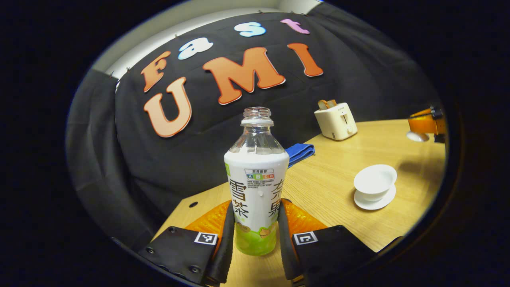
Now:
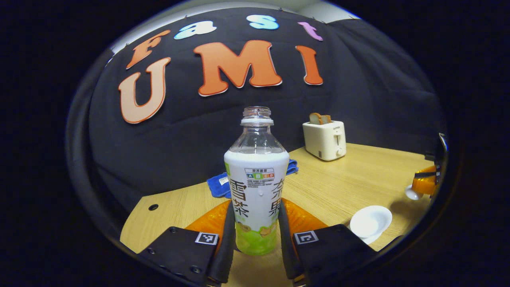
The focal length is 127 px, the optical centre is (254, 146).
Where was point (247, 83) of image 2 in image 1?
[256, 87]
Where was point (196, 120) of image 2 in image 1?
[222, 125]
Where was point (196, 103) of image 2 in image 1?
[219, 111]
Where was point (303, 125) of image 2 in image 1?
[315, 113]
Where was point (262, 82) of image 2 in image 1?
[269, 84]
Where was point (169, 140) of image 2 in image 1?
[202, 144]
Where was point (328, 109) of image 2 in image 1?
[335, 95]
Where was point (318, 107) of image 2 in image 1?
[324, 95]
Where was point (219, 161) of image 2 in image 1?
hidden
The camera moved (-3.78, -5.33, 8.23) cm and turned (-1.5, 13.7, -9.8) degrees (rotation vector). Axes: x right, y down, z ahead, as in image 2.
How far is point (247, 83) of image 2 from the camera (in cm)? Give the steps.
In image 1: (256, 87)
Lens distortion: too large to triangulate
Depth ≈ 49.3 cm
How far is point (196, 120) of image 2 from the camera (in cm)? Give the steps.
In image 1: (222, 125)
Lens distortion: too large to triangulate
Depth ≈ 46.3 cm
